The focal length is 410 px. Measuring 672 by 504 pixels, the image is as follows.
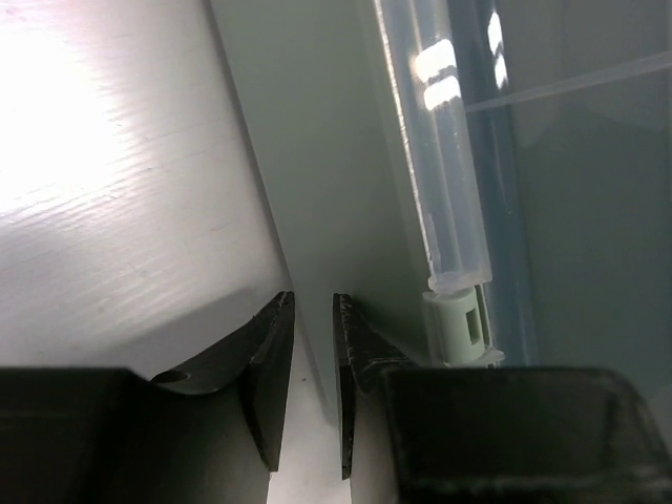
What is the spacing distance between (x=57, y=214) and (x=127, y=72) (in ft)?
0.182

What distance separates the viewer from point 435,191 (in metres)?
0.104

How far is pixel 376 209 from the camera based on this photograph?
0.119m

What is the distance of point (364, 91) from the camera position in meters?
0.107

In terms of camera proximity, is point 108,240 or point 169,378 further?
point 108,240

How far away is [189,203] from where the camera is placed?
0.528 ft

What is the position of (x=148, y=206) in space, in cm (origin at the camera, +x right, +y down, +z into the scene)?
(-6.6, -1.8, 15.1)

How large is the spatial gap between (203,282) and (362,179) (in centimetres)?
8.3

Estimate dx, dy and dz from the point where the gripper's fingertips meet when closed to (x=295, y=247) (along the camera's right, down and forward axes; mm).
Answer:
(-8, -20, 17)

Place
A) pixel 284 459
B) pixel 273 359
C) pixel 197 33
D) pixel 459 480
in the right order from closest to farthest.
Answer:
1. pixel 459 480
2. pixel 273 359
3. pixel 197 33
4. pixel 284 459

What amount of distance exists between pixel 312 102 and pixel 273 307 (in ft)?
0.209

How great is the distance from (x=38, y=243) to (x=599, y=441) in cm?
15.2

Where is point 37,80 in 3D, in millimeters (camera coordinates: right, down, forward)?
(-92, -56, 129)

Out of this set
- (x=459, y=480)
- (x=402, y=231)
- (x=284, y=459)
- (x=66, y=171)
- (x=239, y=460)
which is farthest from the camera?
(x=284, y=459)

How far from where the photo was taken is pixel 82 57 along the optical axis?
0.446 feet

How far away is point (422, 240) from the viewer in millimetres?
108

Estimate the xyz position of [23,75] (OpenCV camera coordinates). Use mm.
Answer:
(-94, -56, 126)

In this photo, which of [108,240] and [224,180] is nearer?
[108,240]

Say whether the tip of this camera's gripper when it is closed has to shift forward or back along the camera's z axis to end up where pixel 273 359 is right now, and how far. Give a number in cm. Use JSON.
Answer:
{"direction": "back", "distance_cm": 5.7}

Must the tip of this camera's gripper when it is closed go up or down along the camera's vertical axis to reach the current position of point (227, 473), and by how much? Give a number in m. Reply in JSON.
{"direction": "down", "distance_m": 0.018}

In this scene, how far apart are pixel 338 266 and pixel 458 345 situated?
0.051m

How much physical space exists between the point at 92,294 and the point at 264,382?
92mm

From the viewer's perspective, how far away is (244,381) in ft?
0.243

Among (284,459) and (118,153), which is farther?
(284,459)

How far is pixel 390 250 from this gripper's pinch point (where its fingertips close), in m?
0.042

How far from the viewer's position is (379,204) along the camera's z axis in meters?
0.117

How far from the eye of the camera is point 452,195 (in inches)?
4.14
